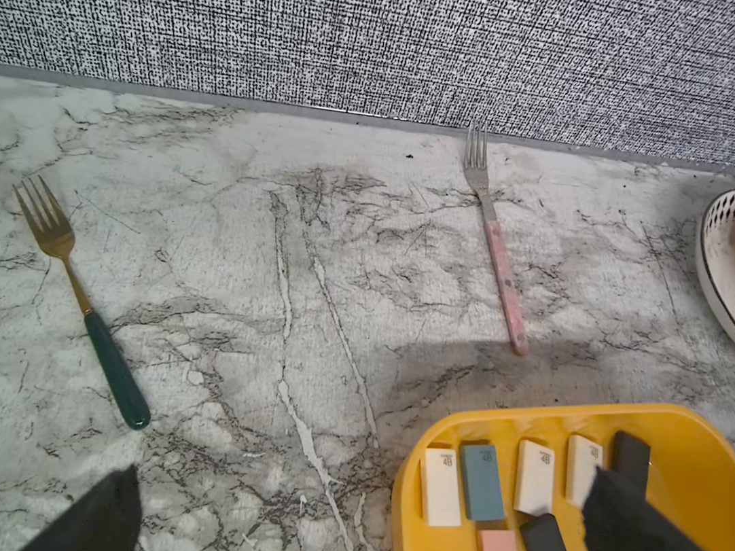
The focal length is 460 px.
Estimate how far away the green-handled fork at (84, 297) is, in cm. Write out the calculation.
Real span ≈ 20.2 cm
Opposite edges: (27, 180), (147, 425)
Span in pixels = √((147 − 27)² + (425 − 180)²) = 273 px
Distance = focal length × real span / span in pixels = 460 × 20.2 / 273 = 34.0 cm
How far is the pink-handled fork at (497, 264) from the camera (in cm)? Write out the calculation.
Real span ≈ 21.4 cm
Opposite edges: (469, 128), (516, 354)
Span in pixels = √((516 − 469)² + (354 − 128)²) = 231 px
Distance = focal length × real span / span in pixels = 460 × 21.4 / 231 = 42.6 cm
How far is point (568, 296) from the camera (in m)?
0.408
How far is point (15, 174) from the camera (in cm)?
35.4
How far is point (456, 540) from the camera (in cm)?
30.4
